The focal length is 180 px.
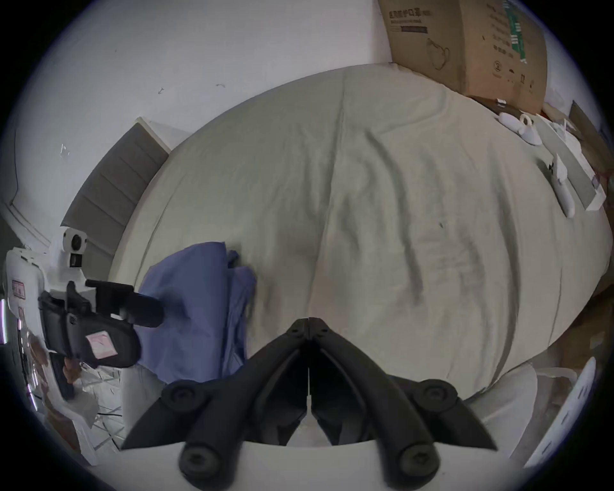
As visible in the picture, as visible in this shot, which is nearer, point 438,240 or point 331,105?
point 438,240

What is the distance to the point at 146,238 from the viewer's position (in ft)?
1.290

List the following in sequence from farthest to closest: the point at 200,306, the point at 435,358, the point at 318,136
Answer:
the point at 318,136
the point at 200,306
the point at 435,358

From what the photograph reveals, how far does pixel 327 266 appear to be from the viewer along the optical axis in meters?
0.184

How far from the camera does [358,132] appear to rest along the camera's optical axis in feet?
0.896

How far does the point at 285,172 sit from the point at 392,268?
0.218 meters

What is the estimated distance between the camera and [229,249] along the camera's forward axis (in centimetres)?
24.4

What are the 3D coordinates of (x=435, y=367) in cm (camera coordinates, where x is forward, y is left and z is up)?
(10.6, -10.9, -10.4)

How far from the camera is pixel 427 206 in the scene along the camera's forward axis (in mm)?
175

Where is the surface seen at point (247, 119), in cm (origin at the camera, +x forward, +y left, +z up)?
(52.0, 21.1, 44.9)

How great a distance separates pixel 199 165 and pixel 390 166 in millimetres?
525

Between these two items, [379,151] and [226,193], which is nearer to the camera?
[379,151]

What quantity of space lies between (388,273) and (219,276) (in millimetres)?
165

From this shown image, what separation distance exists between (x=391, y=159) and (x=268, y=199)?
0.626ft

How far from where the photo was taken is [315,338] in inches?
3.17

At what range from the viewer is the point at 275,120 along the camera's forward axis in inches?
16.48

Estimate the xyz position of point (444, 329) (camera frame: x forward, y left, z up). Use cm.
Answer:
(11.8, -12.1, -7.3)

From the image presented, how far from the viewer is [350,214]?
0.665 feet

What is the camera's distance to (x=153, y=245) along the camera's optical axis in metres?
0.353

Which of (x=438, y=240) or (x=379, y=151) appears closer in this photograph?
(x=438, y=240)

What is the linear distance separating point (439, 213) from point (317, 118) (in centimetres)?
33.2

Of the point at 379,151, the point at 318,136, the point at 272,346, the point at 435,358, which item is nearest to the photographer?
the point at 272,346

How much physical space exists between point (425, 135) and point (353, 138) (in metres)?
0.126
